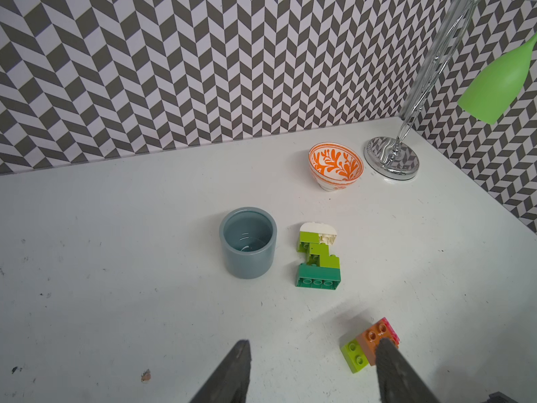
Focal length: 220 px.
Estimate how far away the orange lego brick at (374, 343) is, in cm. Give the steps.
True size ≈ 4.5 cm
Edges: (363, 352), (393, 330)
Size in pixels = √((393 − 363)² + (352 − 330)²) = 37 px
Depth = focal length × true size / size in pixels = 220 × 4.5 / 37 = 26.8 cm
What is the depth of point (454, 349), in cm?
33.5
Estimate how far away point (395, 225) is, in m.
0.462
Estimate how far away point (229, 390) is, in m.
0.067
